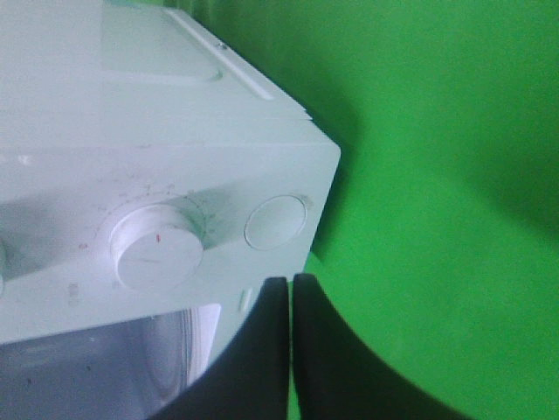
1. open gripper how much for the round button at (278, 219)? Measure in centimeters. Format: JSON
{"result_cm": 3.5}
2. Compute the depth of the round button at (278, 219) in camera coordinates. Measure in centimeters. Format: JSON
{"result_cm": 22.4}
